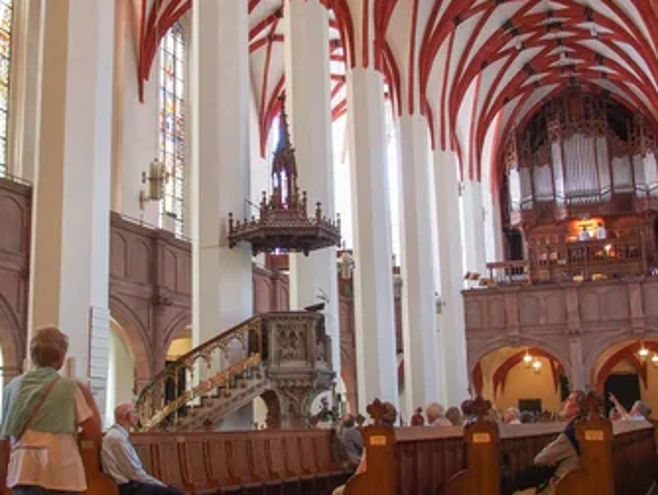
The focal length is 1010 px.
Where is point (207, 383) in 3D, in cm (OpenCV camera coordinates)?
(-168, 187, 1404)

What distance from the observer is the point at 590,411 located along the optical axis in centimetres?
684

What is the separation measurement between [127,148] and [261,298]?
491cm

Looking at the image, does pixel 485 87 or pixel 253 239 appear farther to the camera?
pixel 485 87

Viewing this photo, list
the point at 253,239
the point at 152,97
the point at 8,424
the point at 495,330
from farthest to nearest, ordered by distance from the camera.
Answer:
the point at 495,330 → the point at 152,97 → the point at 253,239 → the point at 8,424

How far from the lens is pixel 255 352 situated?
581 inches

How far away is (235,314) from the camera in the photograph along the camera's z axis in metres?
15.6

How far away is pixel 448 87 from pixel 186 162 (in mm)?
10078

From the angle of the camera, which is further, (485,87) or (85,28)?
(485,87)

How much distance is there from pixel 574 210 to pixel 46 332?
34.7 metres

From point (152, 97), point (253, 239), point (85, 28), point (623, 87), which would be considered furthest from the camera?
point (623, 87)

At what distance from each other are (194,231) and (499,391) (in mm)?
21777

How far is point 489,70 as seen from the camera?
116 ft

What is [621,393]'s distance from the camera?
34324mm

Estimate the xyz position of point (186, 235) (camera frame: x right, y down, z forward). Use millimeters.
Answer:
(-3494, -291, 24675)

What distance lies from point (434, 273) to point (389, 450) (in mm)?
22071

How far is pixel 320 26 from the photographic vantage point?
2018 centimetres

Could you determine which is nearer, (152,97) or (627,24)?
(152,97)

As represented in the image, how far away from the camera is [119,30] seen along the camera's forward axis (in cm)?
2299

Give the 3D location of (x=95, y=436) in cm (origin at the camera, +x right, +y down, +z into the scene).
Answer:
(-101, 82, 438)

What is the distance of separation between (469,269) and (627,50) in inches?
352

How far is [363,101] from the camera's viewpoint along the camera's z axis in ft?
76.3

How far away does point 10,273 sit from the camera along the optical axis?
1547cm
